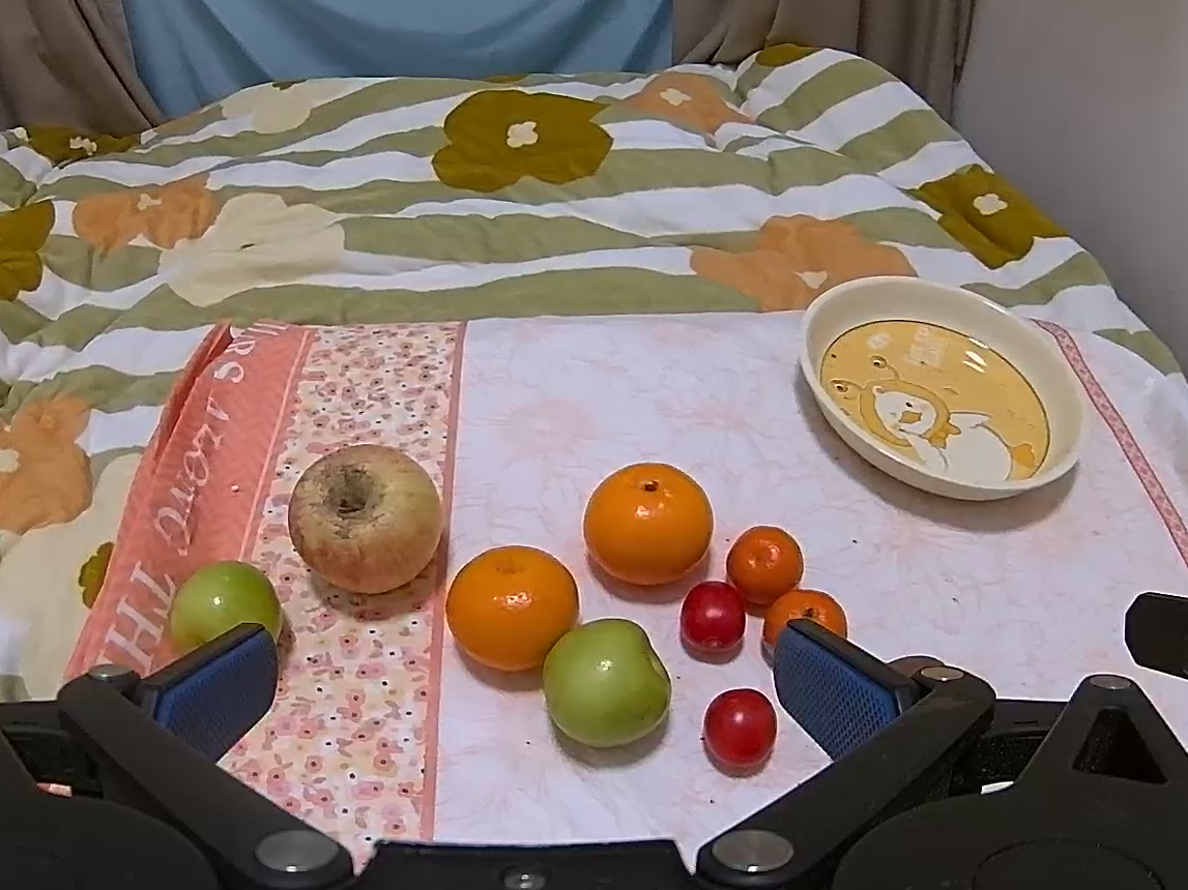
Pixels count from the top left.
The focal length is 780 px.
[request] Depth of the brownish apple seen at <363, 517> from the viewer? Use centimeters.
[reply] around 34.3cm
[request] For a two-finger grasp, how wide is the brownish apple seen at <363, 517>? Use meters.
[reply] around 0.071m
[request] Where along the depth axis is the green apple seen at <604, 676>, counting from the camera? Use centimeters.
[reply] around 29.4cm
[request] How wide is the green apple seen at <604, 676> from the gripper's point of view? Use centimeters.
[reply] around 4.9cm
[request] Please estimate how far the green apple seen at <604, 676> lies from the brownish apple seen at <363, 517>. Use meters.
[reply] around 0.129m
